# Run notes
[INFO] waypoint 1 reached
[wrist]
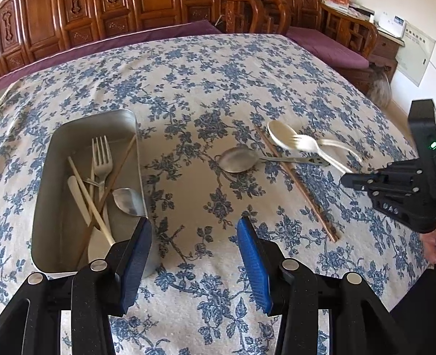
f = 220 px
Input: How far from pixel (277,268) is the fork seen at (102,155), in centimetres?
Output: 26.9
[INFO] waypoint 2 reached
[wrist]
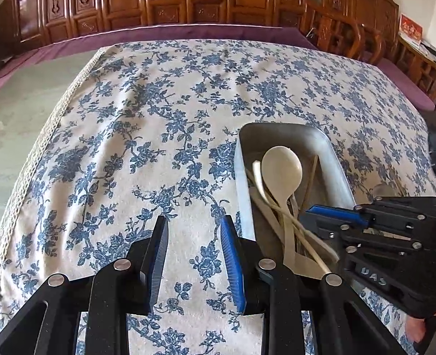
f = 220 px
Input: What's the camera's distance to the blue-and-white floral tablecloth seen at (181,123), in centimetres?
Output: 33.6
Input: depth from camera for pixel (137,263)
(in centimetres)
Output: 7.8
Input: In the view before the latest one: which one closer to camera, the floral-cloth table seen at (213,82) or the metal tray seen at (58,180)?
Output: metal tray
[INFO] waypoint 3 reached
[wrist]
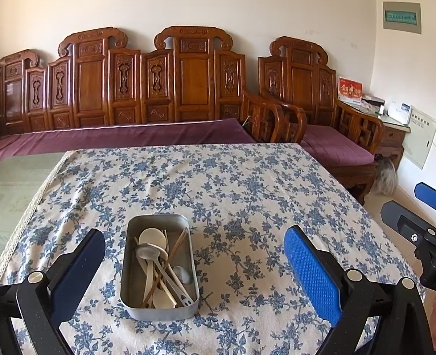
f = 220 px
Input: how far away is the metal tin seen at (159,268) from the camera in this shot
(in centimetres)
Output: 37.7
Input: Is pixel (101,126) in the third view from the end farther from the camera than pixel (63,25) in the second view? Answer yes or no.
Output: No.
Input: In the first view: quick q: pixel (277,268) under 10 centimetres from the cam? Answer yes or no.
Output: Yes.
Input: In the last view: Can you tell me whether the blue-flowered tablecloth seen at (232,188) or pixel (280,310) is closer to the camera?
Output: pixel (280,310)
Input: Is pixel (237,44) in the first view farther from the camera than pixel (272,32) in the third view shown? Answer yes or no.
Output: No.
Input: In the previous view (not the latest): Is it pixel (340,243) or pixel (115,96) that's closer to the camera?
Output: pixel (340,243)
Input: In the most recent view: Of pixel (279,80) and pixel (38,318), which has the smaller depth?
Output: pixel (38,318)
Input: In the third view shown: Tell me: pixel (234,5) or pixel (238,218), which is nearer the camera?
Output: pixel (238,218)
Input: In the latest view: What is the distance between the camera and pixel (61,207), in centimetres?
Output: 48.7
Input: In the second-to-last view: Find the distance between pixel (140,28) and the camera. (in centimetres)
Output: 94.3
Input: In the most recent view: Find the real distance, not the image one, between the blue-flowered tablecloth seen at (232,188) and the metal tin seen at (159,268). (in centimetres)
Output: 33.0
